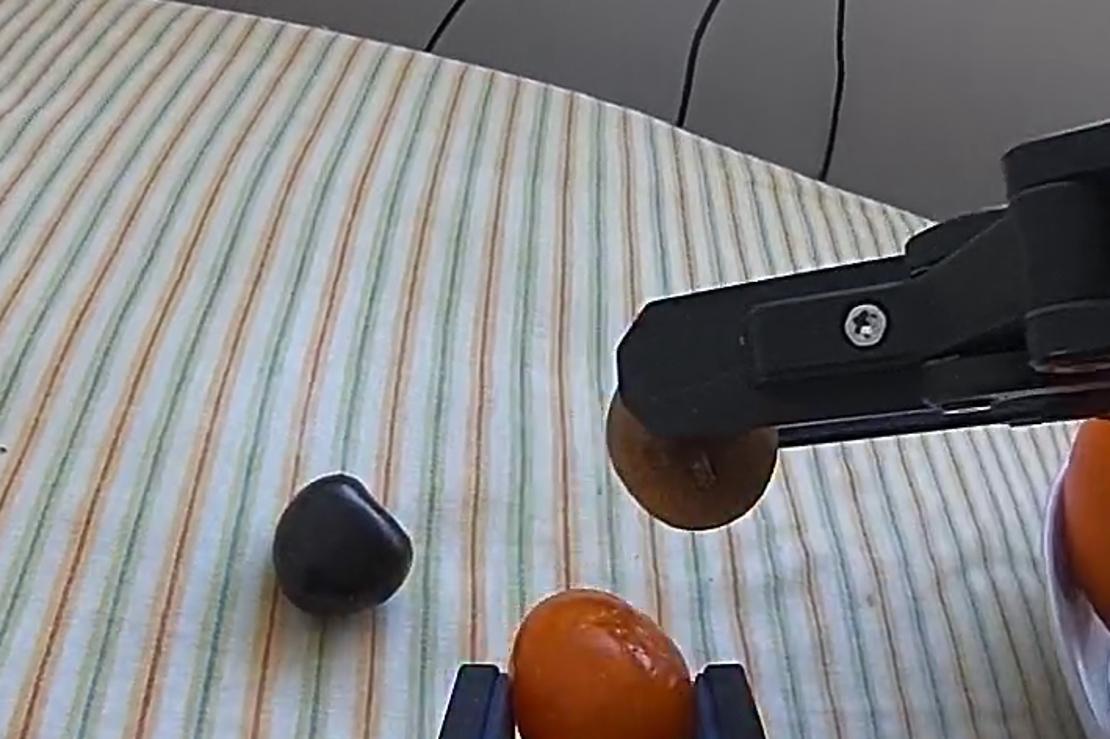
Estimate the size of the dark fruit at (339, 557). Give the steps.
Physical size ~ 2.3 cm
Endpoints: (288, 503), (382, 602)
Size in the image = sqrt((382 - 288)**2 + (602 - 503)**2) = 137 px
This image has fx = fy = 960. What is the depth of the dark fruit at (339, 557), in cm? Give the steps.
Depth = focal length * physical size / size in the image = 960 * 2.3 / 137 = 16.1 cm
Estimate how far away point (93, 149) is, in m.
0.222
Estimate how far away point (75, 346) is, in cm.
17.9
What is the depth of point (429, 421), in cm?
20.0
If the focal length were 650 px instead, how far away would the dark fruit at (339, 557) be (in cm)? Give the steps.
Depth = focal length * physical size / size in the image = 650 * 2.3 / 137 = 10.9 cm
